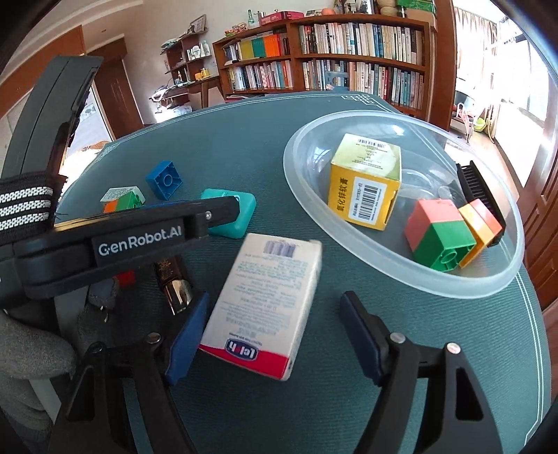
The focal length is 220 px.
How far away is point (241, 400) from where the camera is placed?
9.0cm

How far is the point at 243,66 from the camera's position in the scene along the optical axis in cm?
129.4

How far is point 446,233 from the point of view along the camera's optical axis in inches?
3.69

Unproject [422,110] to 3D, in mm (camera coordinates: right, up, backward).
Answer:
(742, 642, -742)

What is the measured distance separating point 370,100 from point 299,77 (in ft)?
3.370

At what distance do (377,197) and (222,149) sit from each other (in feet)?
0.696

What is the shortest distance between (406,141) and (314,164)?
0.131 meters

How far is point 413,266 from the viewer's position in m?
0.082

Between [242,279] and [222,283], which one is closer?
[242,279]

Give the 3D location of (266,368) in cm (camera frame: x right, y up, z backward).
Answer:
(-0.4, -5.9, -8.5)

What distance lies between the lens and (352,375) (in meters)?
0.091

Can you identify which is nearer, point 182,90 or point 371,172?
point 371,172

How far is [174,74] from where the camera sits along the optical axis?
5.855 ft

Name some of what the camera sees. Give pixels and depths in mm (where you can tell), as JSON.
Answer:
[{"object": "yellow box", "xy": [366, 182], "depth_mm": 114}, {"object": "clear plastic bowl", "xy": [384, 269]}, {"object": "black comb", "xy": [478, 189]}]

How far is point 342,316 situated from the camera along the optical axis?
10.5cm

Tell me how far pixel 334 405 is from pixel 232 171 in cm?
22.1

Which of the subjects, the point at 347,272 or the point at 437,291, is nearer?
the point at 437,291

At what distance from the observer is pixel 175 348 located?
0.067 meters
